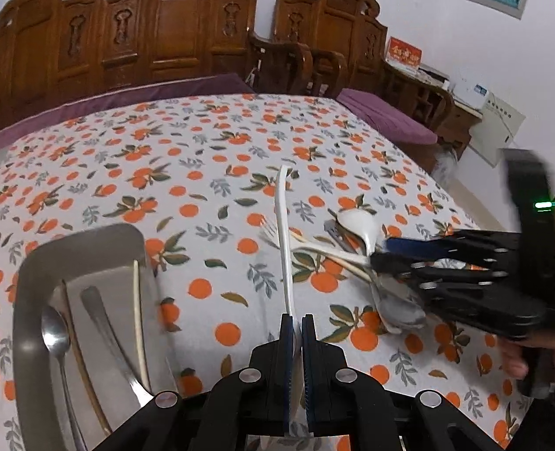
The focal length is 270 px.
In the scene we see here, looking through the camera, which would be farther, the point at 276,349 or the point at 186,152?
the point at 186,152

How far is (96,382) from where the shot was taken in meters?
0.146

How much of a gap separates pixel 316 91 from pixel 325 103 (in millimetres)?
269

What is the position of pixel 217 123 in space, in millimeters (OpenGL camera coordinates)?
(-113, 191, -469)

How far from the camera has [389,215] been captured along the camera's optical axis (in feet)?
1.164

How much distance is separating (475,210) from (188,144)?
1832 millimetres

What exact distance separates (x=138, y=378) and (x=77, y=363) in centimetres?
5.8

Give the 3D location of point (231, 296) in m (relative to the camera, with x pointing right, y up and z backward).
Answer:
(-0.040, -0.061, -0.227)

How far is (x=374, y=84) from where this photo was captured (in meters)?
1.396

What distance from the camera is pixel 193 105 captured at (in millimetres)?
520

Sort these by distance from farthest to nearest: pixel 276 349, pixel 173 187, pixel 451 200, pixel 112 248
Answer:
pixel 451 200 > pixel 173 187 > pixel 112 248 > pixel 276 349

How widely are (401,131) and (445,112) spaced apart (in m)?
0.353

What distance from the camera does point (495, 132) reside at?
1217mm

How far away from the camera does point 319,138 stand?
1.608ft

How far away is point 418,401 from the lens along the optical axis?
0.057 m

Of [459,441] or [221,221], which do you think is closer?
[459,441]

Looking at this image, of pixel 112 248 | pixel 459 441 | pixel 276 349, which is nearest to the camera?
pixel 459 441

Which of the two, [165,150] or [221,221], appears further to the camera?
[165,150]

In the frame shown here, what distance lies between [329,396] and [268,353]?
0.031 metres

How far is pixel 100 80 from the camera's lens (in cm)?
84.8

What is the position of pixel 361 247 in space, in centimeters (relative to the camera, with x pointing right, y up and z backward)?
(9.6, -2.4, -29.8)

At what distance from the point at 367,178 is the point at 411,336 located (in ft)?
0.873

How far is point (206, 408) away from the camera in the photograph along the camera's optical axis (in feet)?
0.194
